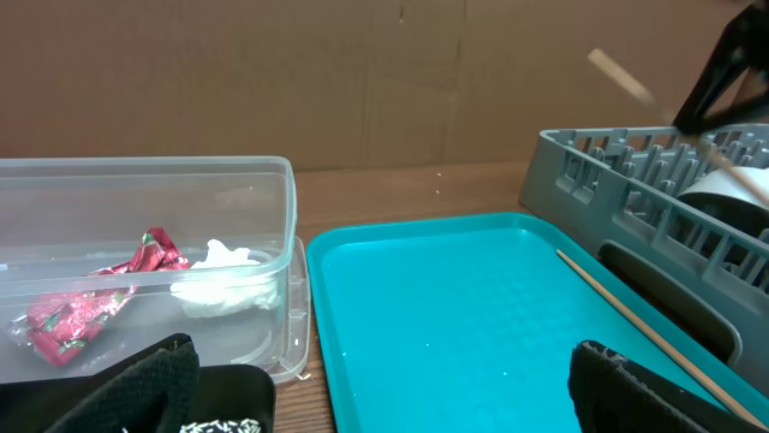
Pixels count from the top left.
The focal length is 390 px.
If the gripper moves 40 cm in the direction it points, is it still short of the tray located at (458,312), or not? Yes or no?
no
Relative to the hand, does the tray located at (458,312) fall on the left or right?
right
How far is the red wrapper from me, looking through this camera (centimetres)?
26.6 cm
Should the hand be moved left or right to match up with the white tissue?
left
